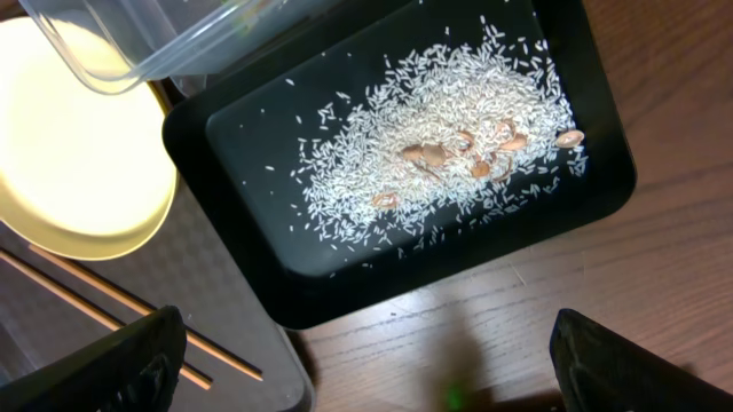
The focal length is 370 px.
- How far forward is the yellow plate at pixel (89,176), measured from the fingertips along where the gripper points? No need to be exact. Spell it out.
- Twenty-two centimetres
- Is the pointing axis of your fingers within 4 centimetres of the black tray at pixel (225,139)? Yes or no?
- No
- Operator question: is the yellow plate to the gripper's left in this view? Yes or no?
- Yes
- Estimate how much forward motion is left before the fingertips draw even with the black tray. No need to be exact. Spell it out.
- Twenty-one centimetres
